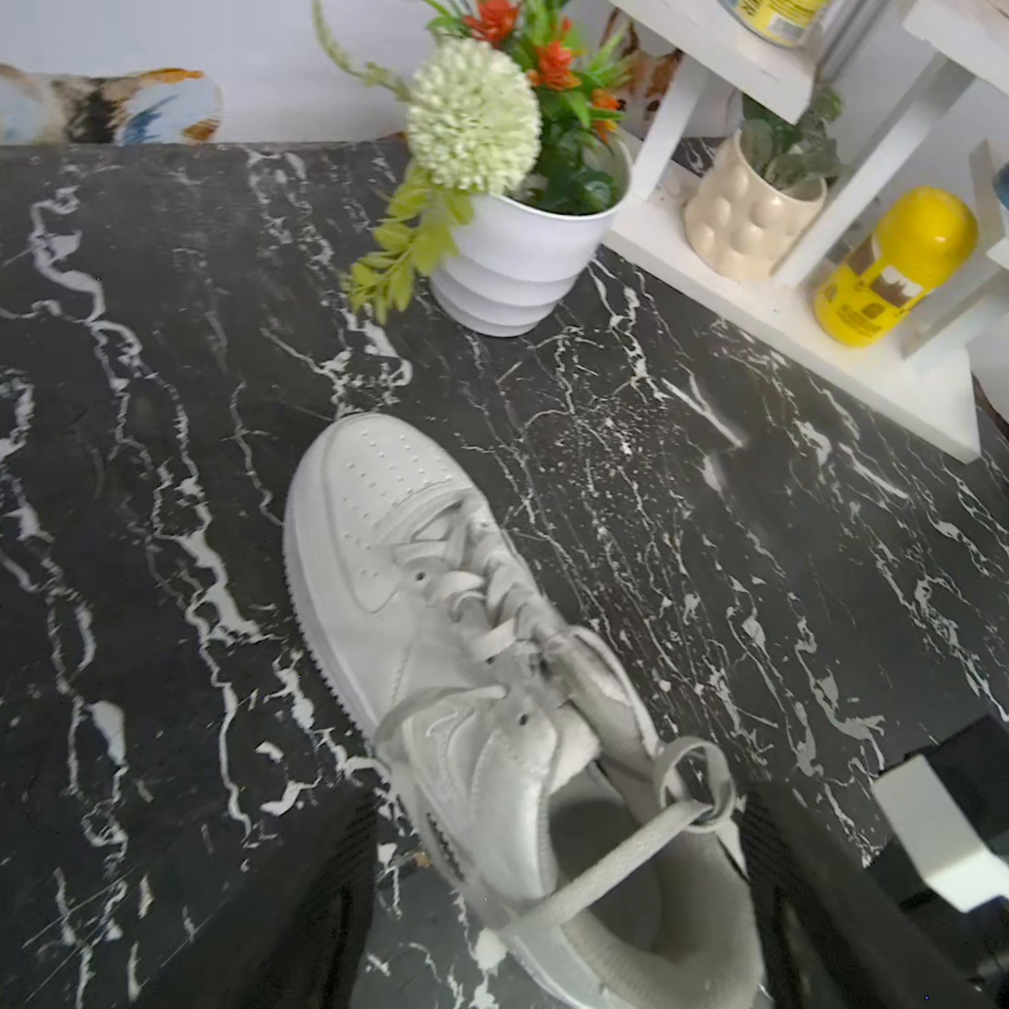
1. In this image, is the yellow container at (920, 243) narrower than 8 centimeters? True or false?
true
